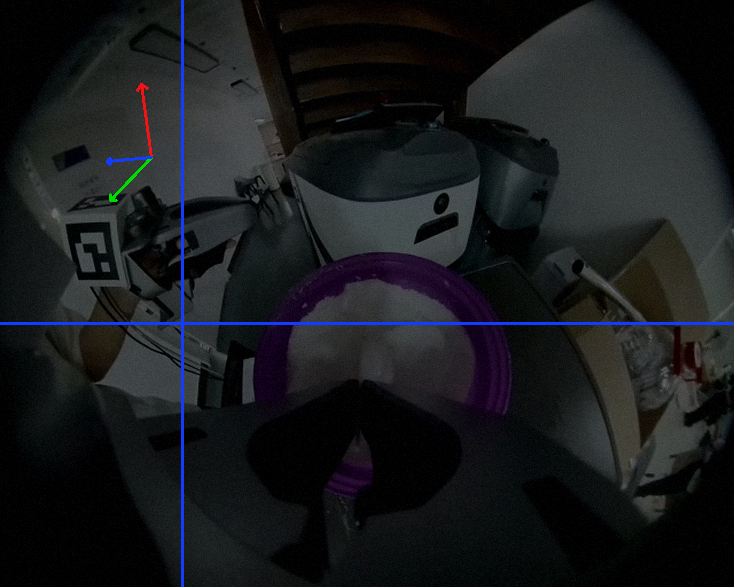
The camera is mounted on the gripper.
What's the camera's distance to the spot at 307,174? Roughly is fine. around 34 cm
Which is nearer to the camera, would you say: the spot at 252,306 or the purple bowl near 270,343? the purple bowl near 270,343
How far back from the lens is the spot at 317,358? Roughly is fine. around 14 cm
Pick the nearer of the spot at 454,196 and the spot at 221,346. the spot at 454,196
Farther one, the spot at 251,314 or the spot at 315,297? the spot at 251,314
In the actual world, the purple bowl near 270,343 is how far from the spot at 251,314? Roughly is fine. around 168 cm
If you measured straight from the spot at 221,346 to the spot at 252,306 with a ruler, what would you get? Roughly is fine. around 48 cm
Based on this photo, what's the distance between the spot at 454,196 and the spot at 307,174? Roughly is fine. around 36 cm
